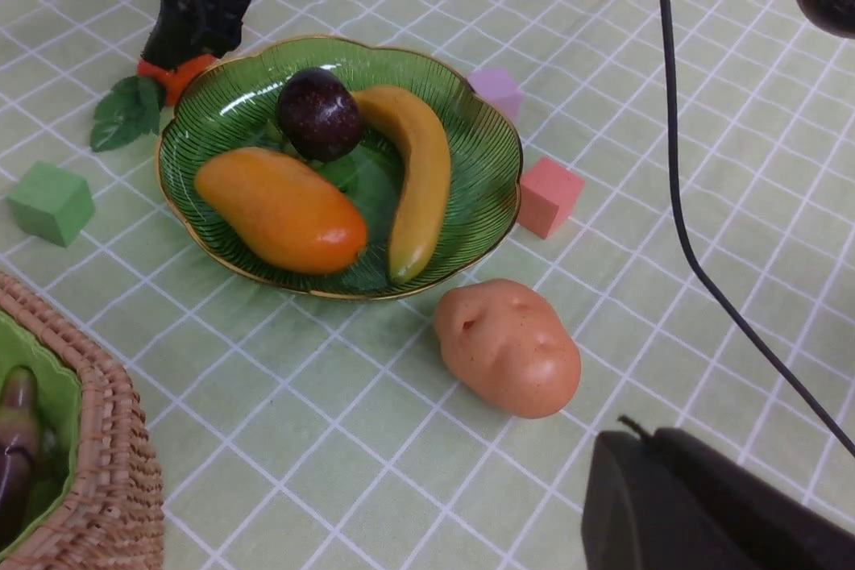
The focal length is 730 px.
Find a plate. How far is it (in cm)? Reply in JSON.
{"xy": [226, 106], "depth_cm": 53.7}
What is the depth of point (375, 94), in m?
0.534
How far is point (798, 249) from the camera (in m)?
0.537
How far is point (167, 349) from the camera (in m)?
0.443
